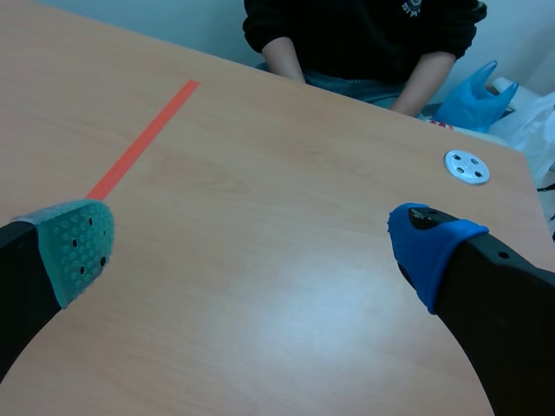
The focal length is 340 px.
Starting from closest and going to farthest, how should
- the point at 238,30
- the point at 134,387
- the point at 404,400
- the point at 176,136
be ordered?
the point at 134,387, the point at 404,400, the point at 176,136, the point at 238,30

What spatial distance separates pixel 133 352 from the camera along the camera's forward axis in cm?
30.1

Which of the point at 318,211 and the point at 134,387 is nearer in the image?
the point at 134,387

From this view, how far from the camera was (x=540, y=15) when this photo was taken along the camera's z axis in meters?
1.538

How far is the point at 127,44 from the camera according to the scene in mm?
600

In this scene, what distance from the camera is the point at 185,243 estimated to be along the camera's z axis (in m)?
0.377

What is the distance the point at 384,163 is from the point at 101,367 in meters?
0.441

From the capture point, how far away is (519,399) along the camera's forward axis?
66 millimetres

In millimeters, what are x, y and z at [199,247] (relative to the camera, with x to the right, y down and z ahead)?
(-92, 46, 377)

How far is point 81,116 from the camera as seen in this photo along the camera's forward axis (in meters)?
0.470

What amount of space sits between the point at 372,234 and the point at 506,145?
5.086 feet

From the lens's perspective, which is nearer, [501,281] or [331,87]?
[501,281]

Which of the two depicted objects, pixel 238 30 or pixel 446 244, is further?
pixel 238 30

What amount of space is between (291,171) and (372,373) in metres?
0.270

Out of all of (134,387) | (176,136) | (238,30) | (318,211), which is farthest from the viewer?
(238,30)

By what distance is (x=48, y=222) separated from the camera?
0.278 feet

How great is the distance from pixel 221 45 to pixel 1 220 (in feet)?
2.996

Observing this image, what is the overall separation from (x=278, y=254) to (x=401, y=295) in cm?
14.6

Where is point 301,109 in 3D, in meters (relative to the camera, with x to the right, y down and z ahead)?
(0.031, -0.163, 0.571)

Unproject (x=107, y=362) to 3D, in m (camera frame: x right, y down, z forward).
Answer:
(-0.153, 0.137, 0.293)

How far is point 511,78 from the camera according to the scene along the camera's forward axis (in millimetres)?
1818

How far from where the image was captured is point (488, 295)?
0.074m

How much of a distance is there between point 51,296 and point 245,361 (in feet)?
0.842
